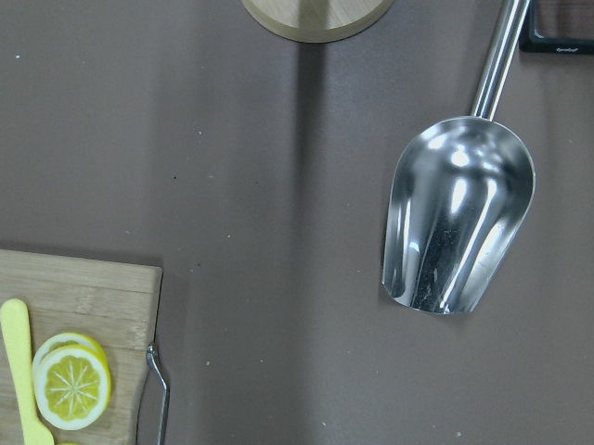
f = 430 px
Tell me if the metal scoop at (460, 214) is nearer to the camera than 48 cm. Yes or no? -> Yes
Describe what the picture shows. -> A shiny metal scoop lies on a dark brown surface, with a wooden board holding lemon slices and a yellow utensil at the lower left, and parts of a round wooden object and a black object at the top edge.
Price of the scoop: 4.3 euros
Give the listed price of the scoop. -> 4.3 euros
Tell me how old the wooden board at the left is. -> I can't tell the board's age from the photo.
Estimate depth: the spot at pixel (367, 338). Answer in cm. -> About 34.1 cm
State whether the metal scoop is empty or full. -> The metal scoop is empty.
If you stretched a string from the spot at pixel (272, 426) straight to the metal scoop at (460, 214), how long would it be in cm? -> About 22.0 cm
